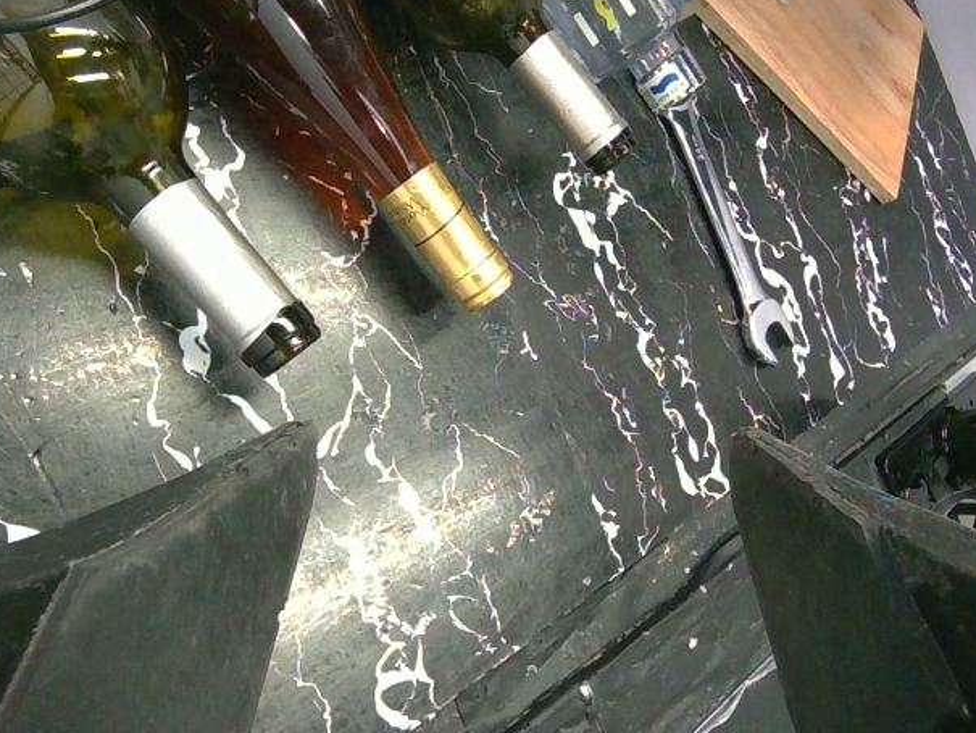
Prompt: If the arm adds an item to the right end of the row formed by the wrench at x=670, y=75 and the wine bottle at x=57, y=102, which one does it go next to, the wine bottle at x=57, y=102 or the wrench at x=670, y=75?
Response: the wrench

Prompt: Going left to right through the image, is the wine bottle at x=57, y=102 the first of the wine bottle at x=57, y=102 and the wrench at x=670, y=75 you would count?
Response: yes

